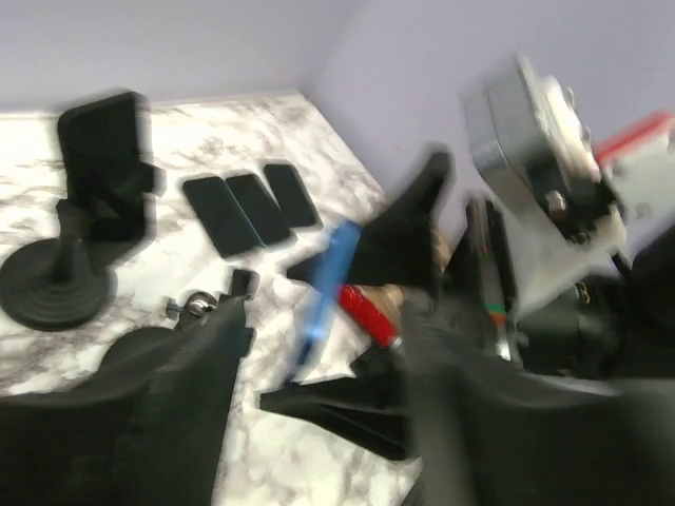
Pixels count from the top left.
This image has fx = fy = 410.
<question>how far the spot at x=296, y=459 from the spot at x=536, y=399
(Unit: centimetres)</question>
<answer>~50.5 cm.</answer>
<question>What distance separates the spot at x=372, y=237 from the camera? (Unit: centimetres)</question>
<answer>~22.6 cm.</answer>
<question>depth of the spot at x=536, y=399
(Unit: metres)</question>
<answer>~0.064 m.</answer>
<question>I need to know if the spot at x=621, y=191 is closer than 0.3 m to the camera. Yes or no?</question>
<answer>Yes.</answer>
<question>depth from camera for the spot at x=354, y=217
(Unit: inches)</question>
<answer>~32.9 in.</answer>
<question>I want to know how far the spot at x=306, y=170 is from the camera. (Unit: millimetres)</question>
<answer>~830 mm.</answer>
